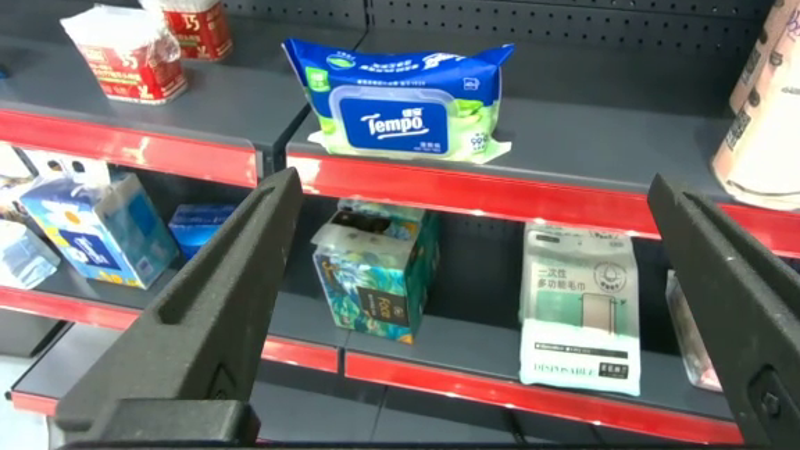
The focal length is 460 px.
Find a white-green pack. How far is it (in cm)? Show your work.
Location: (578, 306)
Endpoints: (520, 309), (638, 309)
Size in pixels = 638 - 520 = 118 px
Actual size ≈ 17.5 cm
Distance from the camera = focal length · actual size / size in pixels = 460 · 17.5 / 118 = 68.2 cm
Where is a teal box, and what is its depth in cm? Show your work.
Location: (100, 221)
Endpoints: (70, 179), (152, 282)
Size in pixels = √((152 - 70)² + (282 - 179)²) = 132 px
Actual size ≈ 20.1 cm
Distance from the camera = focal length · actual size / size in pixels = 460 · 20.1 / 132 = 70.0 cm
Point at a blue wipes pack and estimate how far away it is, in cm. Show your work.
Location: (406, 104)
Endpoints: (308, 99), (499, 104)
Size in pixels = √((499 - 308)² + (104 - 99)²) = 191 px
Actual size ≈ 16.5 cm
Distance from the camera = focal length · actual size / size in pixels = 460 · 16.5 / 191 = 39.7 cm
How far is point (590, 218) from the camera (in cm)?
41.5
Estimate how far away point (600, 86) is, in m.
0.539
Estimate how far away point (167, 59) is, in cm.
47.3
